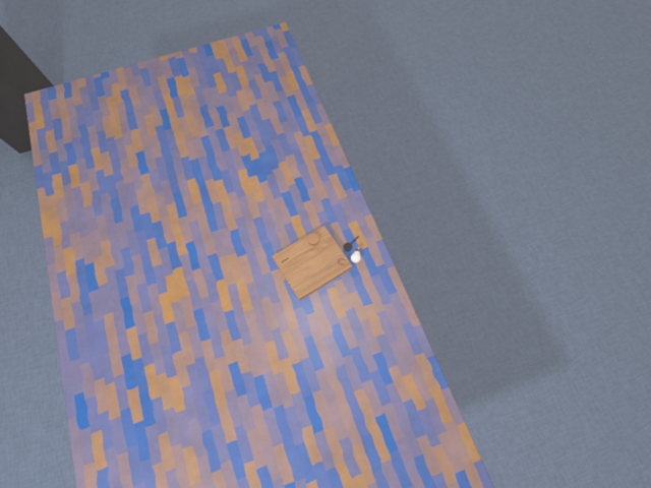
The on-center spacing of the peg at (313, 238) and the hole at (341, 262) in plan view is 10.0 centimetres.
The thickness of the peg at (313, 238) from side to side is 3.2 centimetres.
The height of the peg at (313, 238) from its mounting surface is 1.4 centimetres.
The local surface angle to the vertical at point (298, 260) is 90 degrees.
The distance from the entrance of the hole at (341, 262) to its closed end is 0.9 centimetres.
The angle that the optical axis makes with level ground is 69 degrees.
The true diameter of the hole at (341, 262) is 2.1 centimetres.
